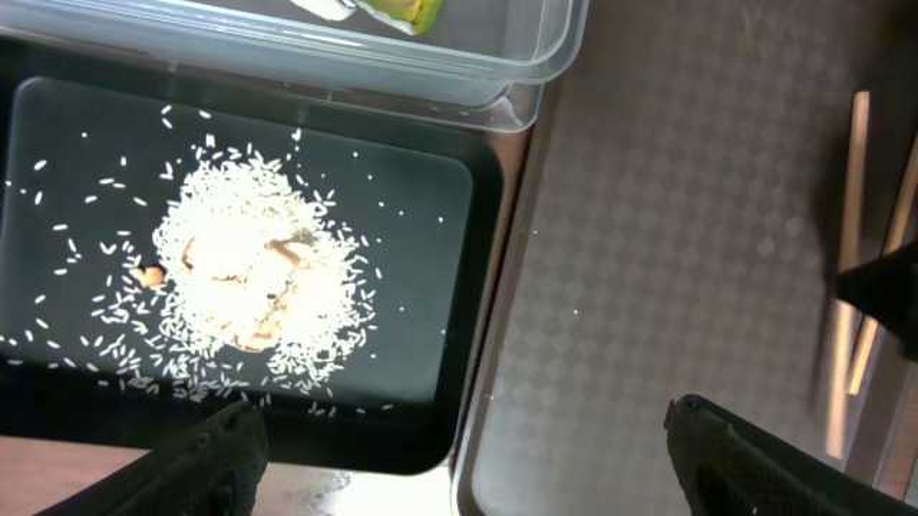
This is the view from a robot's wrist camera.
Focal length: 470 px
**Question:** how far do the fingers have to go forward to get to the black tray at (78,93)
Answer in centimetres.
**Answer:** 18.8

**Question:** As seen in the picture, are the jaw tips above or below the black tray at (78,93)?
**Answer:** below

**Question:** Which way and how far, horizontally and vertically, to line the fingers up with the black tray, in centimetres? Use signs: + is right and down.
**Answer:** (-20.5, -4.3)

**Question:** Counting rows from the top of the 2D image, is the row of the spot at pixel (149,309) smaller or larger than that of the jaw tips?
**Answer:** smaller

